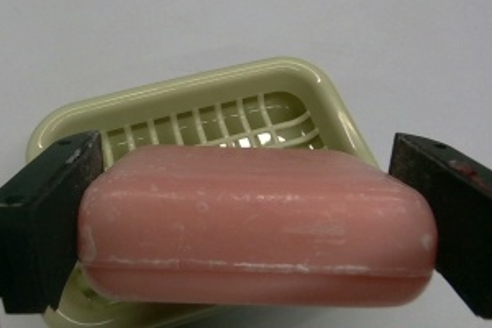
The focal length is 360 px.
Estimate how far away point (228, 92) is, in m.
0.15
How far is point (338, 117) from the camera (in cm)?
13.6
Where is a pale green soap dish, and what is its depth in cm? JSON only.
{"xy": [266, 102], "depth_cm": 15.6}
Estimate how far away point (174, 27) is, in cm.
20.2
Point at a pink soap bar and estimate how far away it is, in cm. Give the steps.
Pixel: (218, 225)
Endpoints: (79, 222), (435, 230)
Apparent size = √((435 − 79)² + (230 − 222)²) = 356 px
Actual size ≈ 7.1 cm
Depth = focal length × actual size / apparent size = 360 × 7.1 / 356 = 7.2 cm
